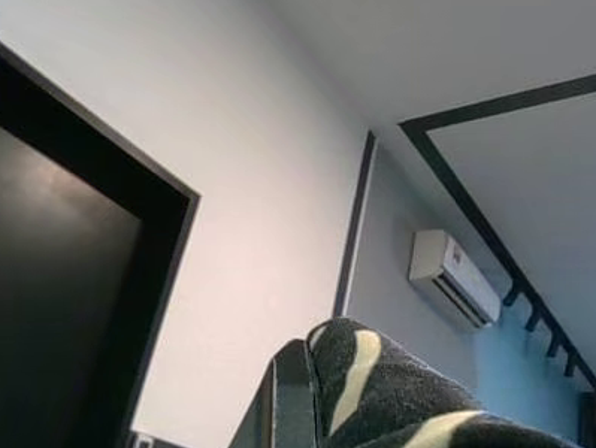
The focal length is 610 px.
The camera sees point (510, 433) at a depth of 0.07 m.
The camera sees point (151, 327) at a depth of 1.54 m.
The camera sees point (396, 444) at a depth of 0.07 m.
The camera sees point (179, 251) at a depth of 1.73 m.
The camera sees point (130, 435) at a depth of 1.49 m.
The camera sees point (91, 230) at a depth of 1.49 m.
By my estimate, point (38, 169) is 1.39 m from the camera.
Measured in 3D, the distance from point (179, 251) to point (510, 433) is 1.70 m.
